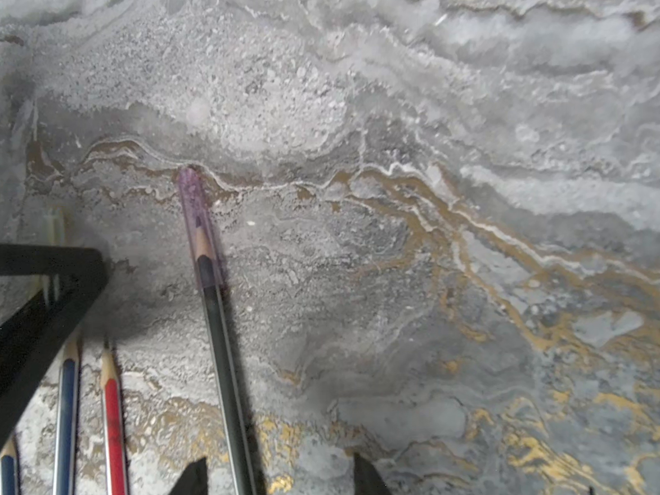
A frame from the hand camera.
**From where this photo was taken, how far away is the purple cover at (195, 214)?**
Maybe 15.2 cm.

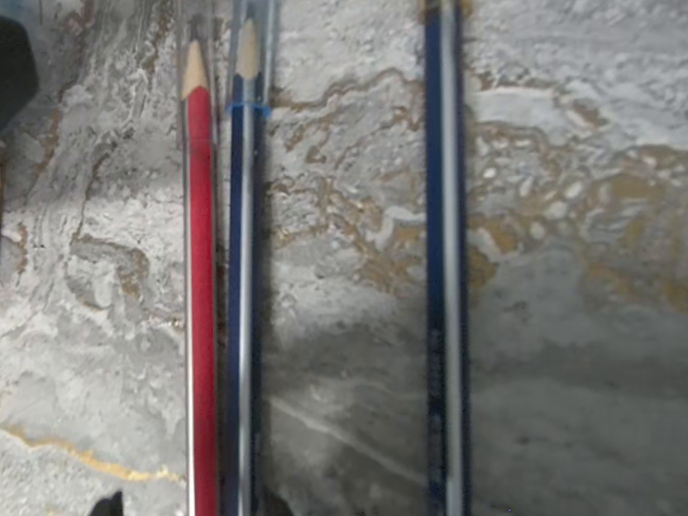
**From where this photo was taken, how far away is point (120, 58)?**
Maybe 13.9 cm.

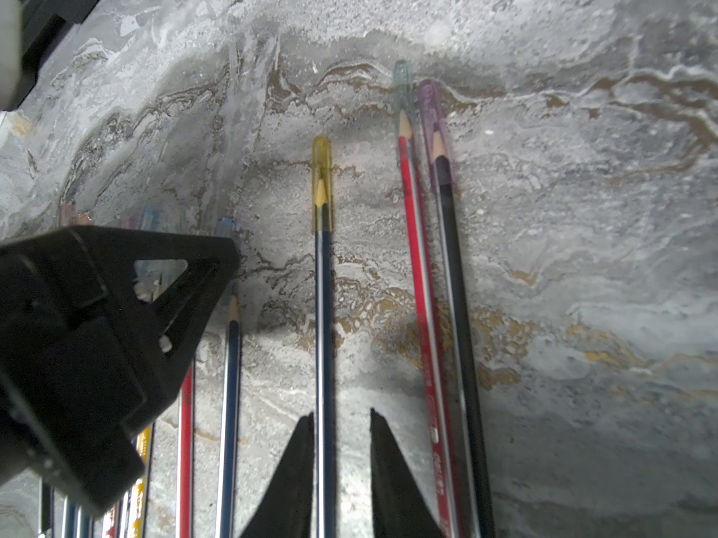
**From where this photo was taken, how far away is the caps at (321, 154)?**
Maybe 15.4 cm.

